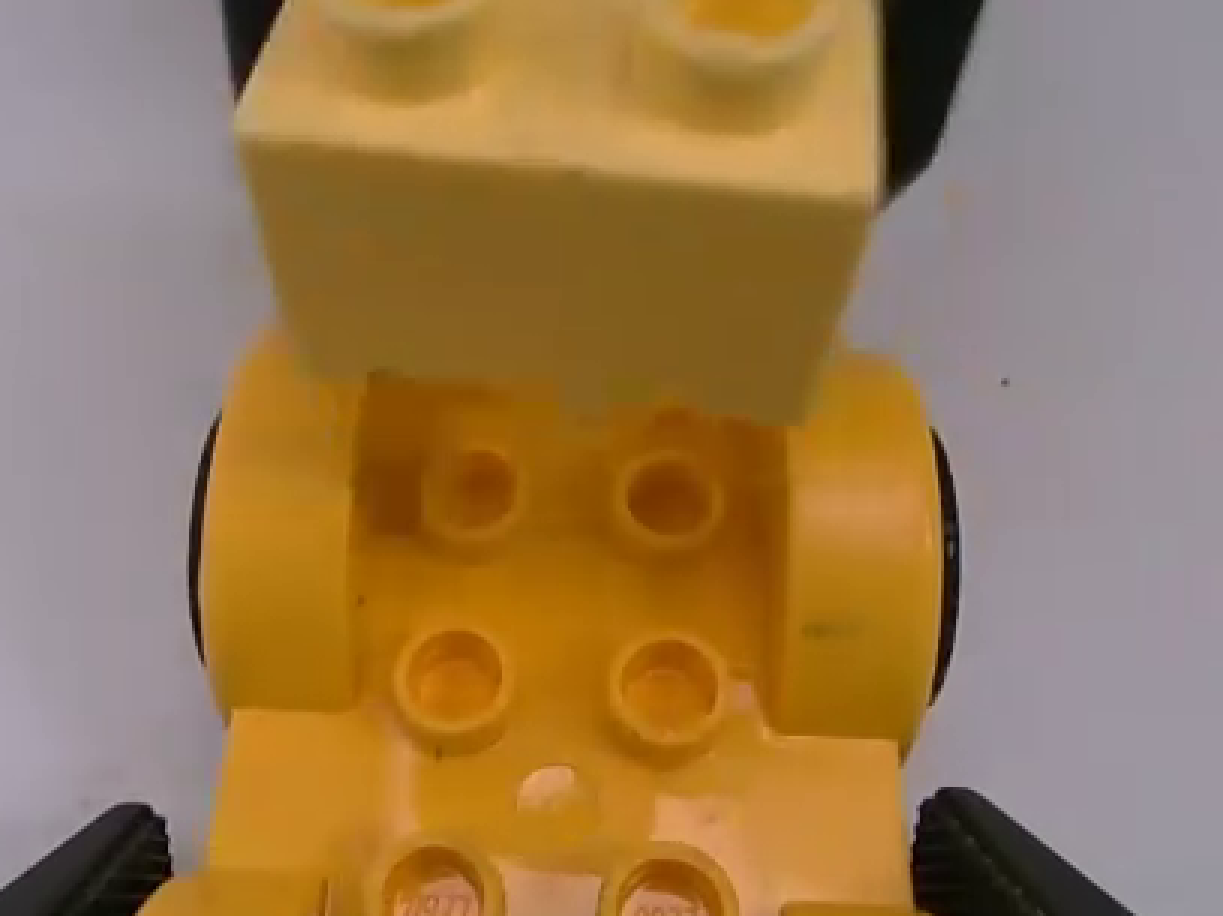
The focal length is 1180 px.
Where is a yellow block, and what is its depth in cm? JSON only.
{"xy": [560, 103], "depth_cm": 6.0}
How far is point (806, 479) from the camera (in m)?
0.089
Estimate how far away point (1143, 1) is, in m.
0.171
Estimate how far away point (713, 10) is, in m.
0.060
